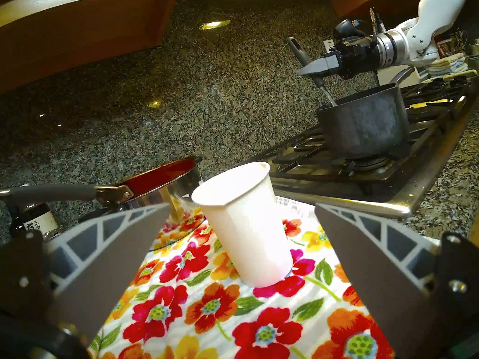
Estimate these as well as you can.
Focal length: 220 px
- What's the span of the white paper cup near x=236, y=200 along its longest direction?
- Around 12.6cm
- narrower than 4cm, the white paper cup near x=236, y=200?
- No
